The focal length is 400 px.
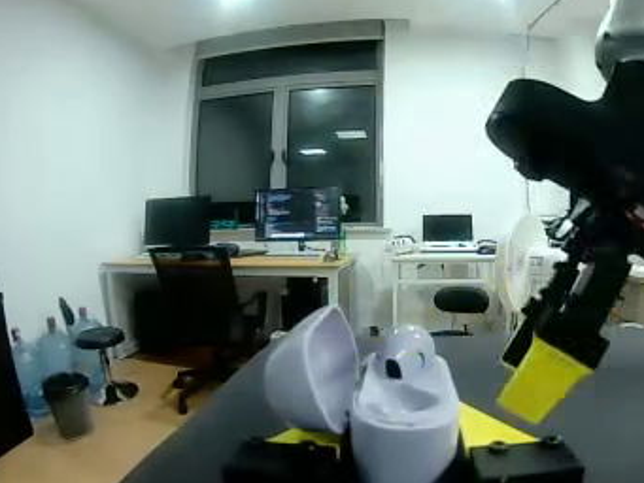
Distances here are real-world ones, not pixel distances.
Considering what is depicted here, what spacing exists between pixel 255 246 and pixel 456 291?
1.359 metres

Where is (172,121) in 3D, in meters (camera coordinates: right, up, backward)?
(-1.329, 1.026, -3.188)

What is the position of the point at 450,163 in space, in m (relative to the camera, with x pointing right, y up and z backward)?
(0.896, 0.565, -2.678)

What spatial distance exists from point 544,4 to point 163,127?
3081mm

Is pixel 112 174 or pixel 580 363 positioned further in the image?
pixel 112 174

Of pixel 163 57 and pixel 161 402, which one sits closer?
pixel 161 402

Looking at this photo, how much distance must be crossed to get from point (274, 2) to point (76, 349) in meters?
2.560

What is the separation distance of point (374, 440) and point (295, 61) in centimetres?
334.2

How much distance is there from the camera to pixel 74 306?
2207mm

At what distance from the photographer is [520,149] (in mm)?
185

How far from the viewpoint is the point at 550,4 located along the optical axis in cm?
206.0

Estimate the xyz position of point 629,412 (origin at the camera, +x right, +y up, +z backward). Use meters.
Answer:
(0.311, -0.180, -0.292)

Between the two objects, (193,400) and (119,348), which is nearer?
(193,400)

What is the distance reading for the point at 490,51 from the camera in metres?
2.557

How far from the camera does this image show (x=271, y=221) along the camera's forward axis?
8.149ft

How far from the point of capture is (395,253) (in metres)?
2.175

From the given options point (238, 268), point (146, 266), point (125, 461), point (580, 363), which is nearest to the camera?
point (580, 363)

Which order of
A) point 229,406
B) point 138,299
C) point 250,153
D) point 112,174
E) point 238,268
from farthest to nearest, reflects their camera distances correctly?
point 250,153
point 138,299
point 112,174
point 238,268
point 229,406

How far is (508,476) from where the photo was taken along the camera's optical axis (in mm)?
63

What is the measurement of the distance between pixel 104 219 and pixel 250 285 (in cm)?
119.6

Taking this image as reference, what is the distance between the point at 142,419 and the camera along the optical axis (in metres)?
1.764

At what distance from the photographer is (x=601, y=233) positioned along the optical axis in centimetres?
15.7

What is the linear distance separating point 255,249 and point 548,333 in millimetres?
2482
